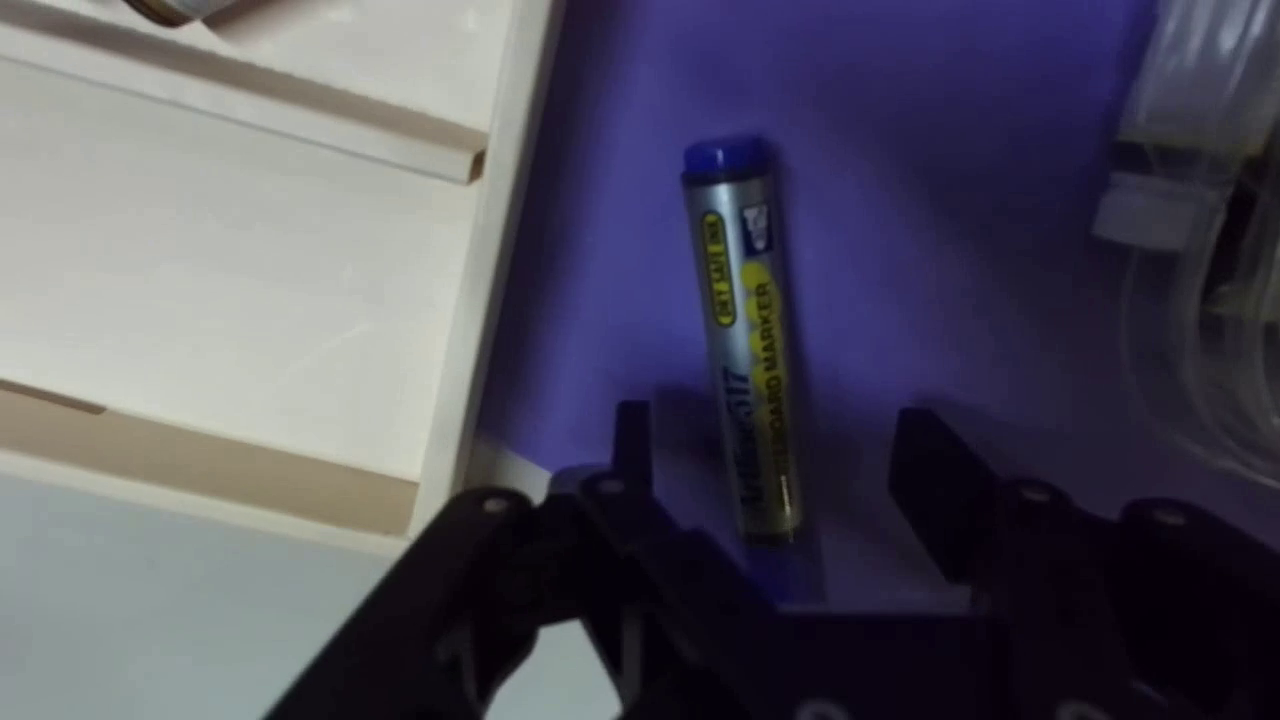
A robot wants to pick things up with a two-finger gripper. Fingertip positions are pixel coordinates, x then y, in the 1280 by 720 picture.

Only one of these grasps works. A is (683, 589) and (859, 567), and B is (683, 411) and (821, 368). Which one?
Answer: B

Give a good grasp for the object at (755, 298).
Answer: [[667, 414], [836, 382]]

